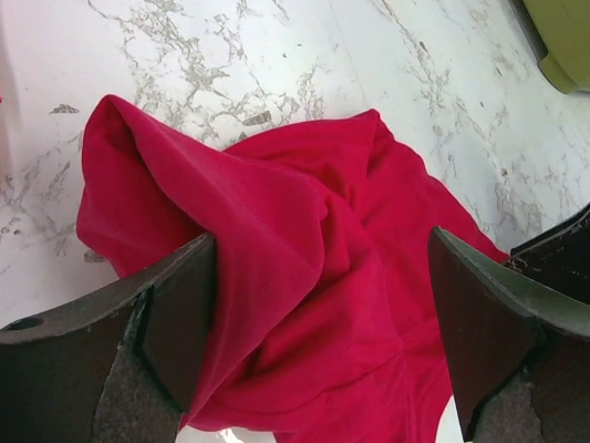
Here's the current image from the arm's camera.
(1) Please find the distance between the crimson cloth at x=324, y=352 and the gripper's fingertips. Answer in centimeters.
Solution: 9.6
